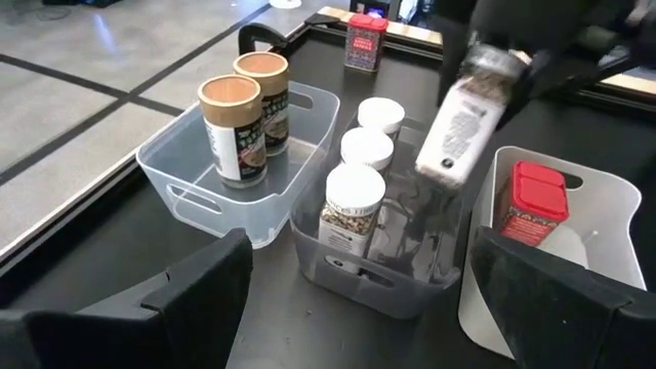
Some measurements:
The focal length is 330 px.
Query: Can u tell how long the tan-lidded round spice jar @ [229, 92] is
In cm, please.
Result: 12.0 centimetres, roughly.
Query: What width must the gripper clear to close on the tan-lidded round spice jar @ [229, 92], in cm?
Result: Looks like 5.4 centimetres.
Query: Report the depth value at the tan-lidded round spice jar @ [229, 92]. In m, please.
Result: Approximately 0.327 metres.
